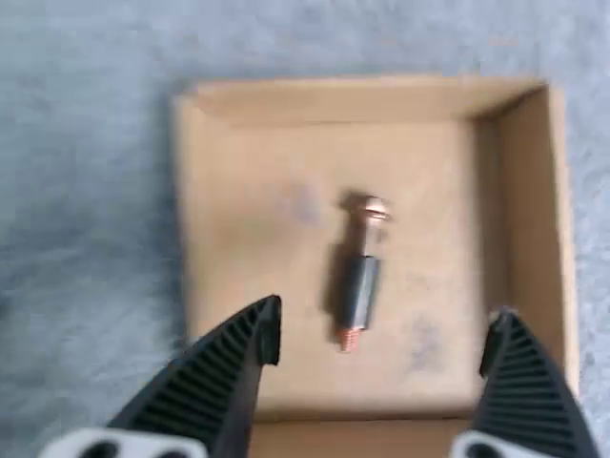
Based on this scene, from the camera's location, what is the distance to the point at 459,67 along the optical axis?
0.212 metres

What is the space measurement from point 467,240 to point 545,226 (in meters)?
0.038

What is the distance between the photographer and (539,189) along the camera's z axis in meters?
0.186

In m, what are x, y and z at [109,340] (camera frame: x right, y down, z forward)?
(-0.101, 0.054, 0.211)

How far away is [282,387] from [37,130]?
0.174 metres

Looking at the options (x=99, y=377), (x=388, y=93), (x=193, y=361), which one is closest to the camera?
(x=193, y=361)

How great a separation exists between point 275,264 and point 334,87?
8.8 cm

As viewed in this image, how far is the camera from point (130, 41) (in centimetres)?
21.2

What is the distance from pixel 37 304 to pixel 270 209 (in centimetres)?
12.3

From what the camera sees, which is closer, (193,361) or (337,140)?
(193,361)

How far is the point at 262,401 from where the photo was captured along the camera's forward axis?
20.8 centimetres

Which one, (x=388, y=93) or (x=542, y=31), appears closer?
(x=388, y=93)

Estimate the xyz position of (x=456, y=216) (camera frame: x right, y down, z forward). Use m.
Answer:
(0.070, -0.007, 0.214)

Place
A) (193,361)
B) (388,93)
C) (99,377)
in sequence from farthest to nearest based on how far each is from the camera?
1. (99,377)
2. (388,93)
3. (193,361)

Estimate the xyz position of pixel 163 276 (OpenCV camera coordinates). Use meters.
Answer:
(-0.075, 0.023, 0.211)

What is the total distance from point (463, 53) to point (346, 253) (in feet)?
0.372

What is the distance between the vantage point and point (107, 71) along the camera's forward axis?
21.2 centimetres

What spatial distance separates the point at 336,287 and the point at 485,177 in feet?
0.300

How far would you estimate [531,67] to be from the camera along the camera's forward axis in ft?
0.696

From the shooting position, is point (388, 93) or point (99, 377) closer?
point (388, 93)

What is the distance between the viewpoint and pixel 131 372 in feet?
0.690

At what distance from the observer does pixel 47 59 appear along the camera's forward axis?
21.2 cm

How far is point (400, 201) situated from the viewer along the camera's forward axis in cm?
21.2
